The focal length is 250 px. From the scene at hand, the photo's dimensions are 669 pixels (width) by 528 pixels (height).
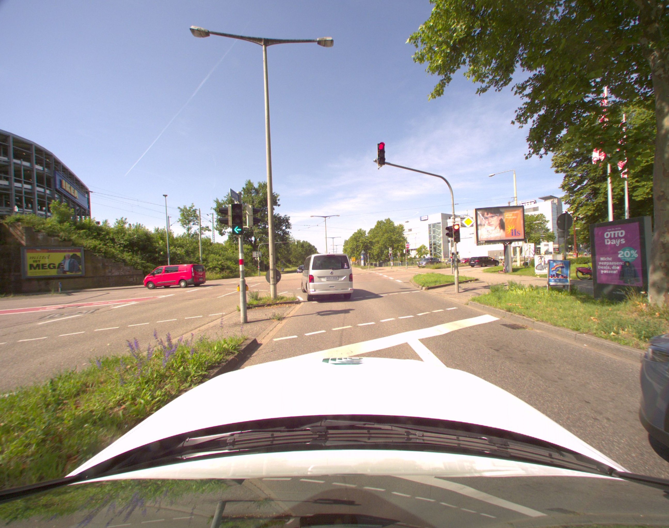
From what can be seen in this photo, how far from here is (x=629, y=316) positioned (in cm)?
517

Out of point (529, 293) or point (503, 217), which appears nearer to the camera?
point (529, 293)

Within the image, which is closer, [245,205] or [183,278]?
[245,205]

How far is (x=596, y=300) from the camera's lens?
650 cm

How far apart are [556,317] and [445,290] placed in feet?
22.6

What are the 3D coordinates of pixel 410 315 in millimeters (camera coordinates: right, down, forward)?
(2034, 1506, 7176)

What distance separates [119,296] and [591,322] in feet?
75.8

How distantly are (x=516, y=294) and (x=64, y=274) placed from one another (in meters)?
35.7

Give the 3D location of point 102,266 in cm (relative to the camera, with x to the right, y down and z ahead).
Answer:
(-2429, 41, 2566)

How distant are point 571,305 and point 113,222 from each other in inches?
1692

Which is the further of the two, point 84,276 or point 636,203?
point 636,203

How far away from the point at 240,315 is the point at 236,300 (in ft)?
13.0

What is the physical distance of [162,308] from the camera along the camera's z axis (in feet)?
34.1

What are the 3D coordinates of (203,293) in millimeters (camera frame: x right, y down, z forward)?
(-8714, 1951, 16044)

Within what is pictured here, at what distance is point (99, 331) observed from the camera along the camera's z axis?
21.8 feet

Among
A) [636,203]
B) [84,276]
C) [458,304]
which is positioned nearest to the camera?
[458,304]

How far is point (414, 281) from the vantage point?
16458 millimetres

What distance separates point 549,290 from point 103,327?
1453cm

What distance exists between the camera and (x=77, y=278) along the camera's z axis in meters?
24.6

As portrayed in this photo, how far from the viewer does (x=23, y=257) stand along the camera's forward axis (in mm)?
22532

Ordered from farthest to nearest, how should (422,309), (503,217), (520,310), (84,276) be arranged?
(84,276), (503,217), (422,309), (520,310)

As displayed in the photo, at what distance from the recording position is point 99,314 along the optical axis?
10012mm

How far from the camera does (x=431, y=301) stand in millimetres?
9625
